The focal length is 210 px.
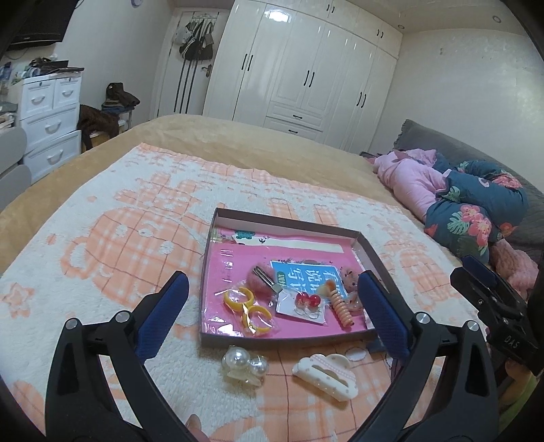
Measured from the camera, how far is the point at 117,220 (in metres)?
0.289

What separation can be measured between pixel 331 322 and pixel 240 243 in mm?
192

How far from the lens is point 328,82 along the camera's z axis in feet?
7.381

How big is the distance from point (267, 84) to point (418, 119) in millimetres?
1891

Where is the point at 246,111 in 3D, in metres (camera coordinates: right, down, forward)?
(-0.316, -1.327, 2.387)

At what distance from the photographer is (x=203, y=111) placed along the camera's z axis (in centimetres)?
231.0

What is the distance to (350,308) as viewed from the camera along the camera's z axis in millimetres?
273

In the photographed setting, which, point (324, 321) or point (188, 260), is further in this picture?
point (188, 260)

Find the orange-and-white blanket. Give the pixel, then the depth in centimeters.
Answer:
[135, 238], 27.7 centimeters

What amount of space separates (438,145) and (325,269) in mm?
1893

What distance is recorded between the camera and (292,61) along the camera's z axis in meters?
2.072

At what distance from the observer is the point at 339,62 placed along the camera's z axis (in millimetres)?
2089

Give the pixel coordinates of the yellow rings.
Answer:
(250, 309)

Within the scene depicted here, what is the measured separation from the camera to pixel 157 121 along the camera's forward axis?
1000 millimetres

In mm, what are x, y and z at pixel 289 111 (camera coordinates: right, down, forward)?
(222, -1348, 2443)

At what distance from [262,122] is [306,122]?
1.862 feet

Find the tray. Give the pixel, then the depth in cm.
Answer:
[370,253], 38.4 cm

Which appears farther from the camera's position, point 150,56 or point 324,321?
point 150,56

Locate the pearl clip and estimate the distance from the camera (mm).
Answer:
(243,366), 155 mm

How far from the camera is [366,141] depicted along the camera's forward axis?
2724 millimetres

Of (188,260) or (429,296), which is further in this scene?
(429,296)
